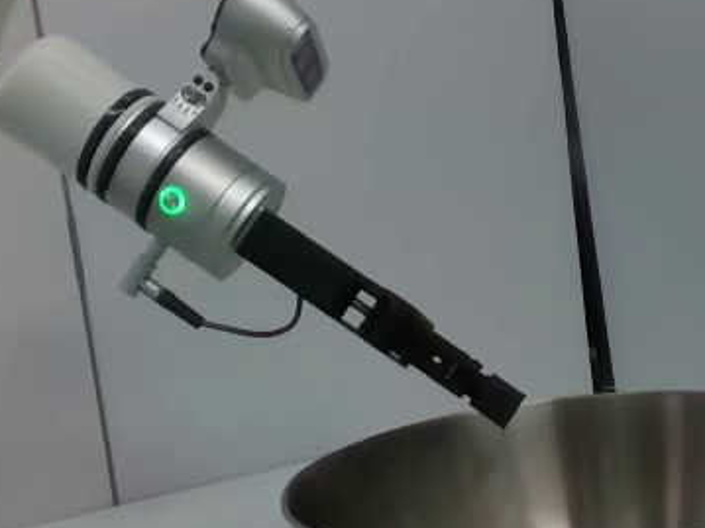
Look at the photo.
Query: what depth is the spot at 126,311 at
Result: about 84.5 cm
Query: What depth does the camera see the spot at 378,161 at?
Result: about 91.3 cm
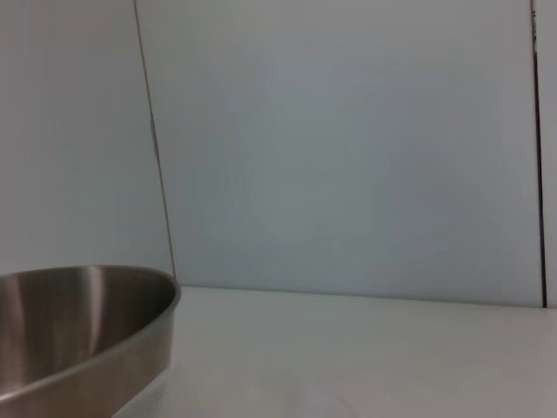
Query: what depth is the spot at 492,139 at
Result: about 45.0 cm
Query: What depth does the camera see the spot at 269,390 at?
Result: about 36.5 cm
